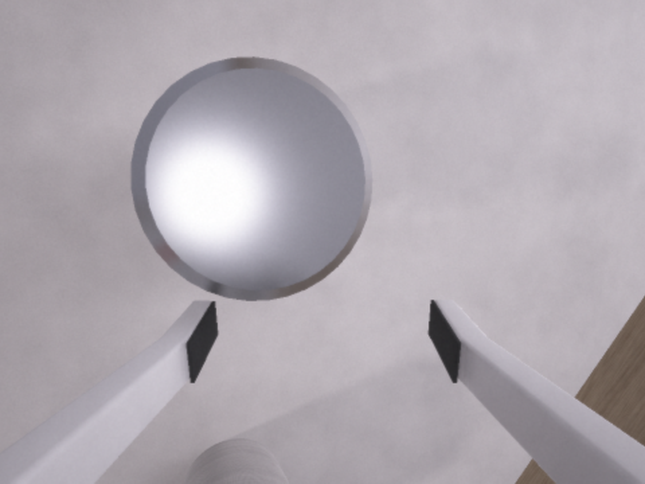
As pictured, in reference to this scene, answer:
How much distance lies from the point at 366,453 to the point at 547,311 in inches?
6.54

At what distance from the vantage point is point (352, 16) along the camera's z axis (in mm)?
230

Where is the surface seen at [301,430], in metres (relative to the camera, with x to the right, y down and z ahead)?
(-0.013, 0.118, 0.250)

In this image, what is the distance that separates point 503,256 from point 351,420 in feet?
0.497

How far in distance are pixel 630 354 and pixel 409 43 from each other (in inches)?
69.15

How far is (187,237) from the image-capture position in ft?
0.333

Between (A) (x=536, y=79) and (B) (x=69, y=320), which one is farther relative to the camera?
(A) (x=536, y=79)

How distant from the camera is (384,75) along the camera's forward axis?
240 mm

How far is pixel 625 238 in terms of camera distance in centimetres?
31.1

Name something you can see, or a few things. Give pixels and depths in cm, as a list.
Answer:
- can [251, 179]: 10.4 cm

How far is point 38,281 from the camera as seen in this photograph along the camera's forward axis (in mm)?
199

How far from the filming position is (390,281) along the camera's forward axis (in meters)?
0.257

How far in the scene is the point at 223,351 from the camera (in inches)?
9.07

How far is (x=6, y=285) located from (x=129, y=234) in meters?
0.062

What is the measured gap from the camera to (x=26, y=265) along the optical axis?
0.197 m

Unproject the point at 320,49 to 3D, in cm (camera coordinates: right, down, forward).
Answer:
(-0.1, -11.0, 22.7)
